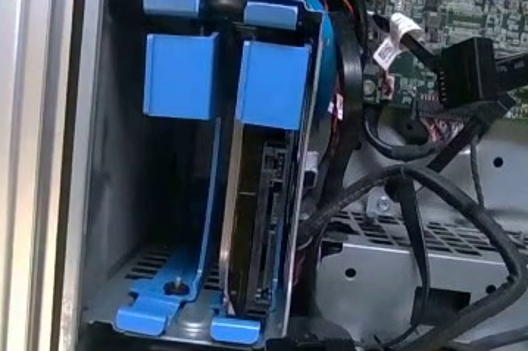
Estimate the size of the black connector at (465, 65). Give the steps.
Actual size ≈ 1.3 cm
Edge pixels: (462, 42), (470, 103)
Size in pixels = √((470 - 462)² + (103 - 42)²) = 62 px
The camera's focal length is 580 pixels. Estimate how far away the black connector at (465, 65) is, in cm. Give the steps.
Depth = focal length × actual size / size in pixels = 580 × 1.3 / 62 = 12.2 cm
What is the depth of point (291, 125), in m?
0.186
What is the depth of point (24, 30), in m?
0.341
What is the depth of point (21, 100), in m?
0.345
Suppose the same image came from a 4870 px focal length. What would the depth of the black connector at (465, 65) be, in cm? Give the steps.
Depth = focal length × actual size / size in pixels = 4870 × 1.3 / 62 = 102.1 cm
